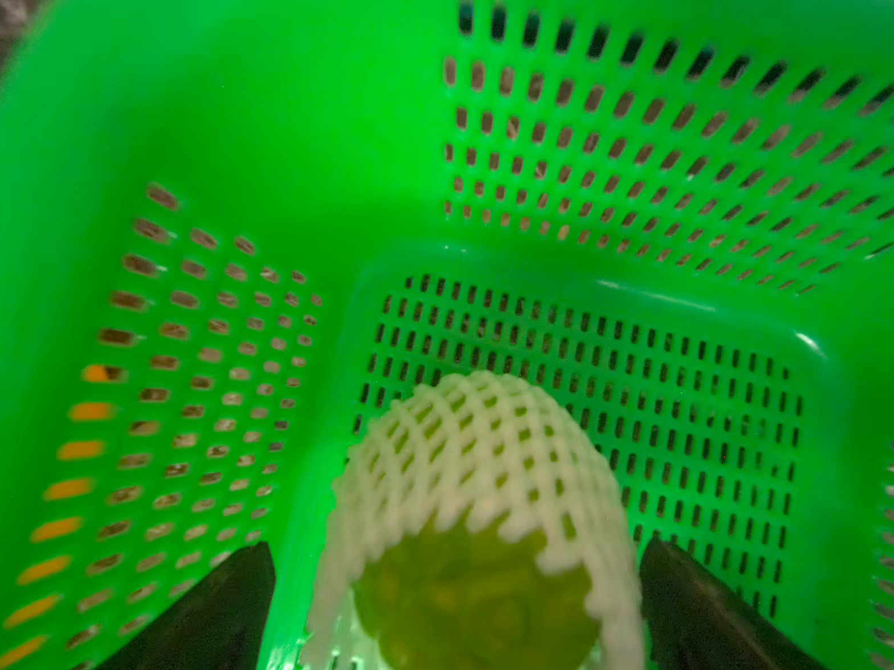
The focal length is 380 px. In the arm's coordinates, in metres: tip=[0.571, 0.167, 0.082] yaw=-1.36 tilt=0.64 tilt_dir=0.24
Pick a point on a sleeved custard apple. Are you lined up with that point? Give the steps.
Sleeved custard apple: pixel (475, 594)
Where the gripper would land if it went straight down: (452, 566)
Offset right in the image: about 0.004 m
Offset up in the image: about 0.005 m, ignoring height (the point only appears below the landing spot because of the viewpoint)
Image right, in the arm's axes = (cos(yaw), sin(yaw)) = (cos(-1.36), sin(-1.36)) = (0.209, -0.978)
Image up, in the arm's axes = (-sin(yaw), cos(yaw)) = (0.978, 0.209)
Move = offset right * image right + offset up * image up = 0.004 * (0.209, -0.978) + 0.005 * (0.978, 0.209) = (0.006, -0.003) m
Target = tip + move = (0.571, 0.167) + (0.006, -0.003) = (0.577, 0.164) m
Length of the move = sqrt(0.006^2 + (-0.003)^2) = 0.007 m
Lined up (within 0.02 m)? 0.007 < 0.02, so yes
